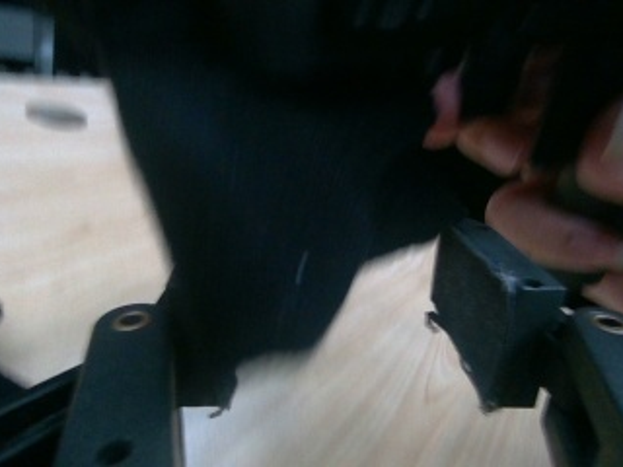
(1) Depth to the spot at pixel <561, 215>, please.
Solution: 11.0 cm.
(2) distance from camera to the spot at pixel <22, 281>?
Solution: Approximately 20.2 cm.
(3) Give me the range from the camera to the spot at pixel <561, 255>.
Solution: Close to 11.2 cm.
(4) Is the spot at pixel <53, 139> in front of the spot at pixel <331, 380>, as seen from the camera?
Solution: no
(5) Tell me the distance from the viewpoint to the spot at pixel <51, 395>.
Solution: 7.8 cm from the camera.
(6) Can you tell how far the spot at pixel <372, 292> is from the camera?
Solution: Maybe 30.4 cm.
